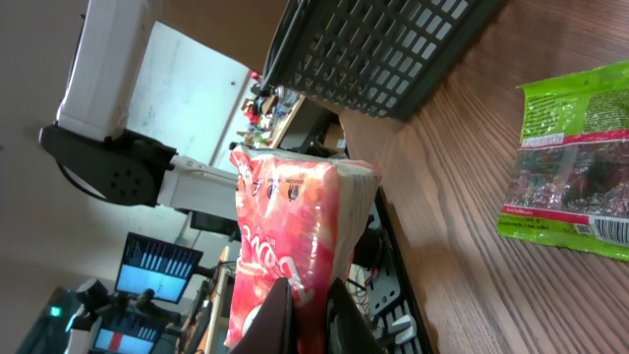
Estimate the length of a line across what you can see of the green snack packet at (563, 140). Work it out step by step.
Actual size ≈ 16.5 cm
Edges: (563, 77), (563, 246)
Size in the image = 246 - 77 = 169 px
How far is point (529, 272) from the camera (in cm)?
31.6
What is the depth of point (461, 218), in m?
0.41
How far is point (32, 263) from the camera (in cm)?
340.0
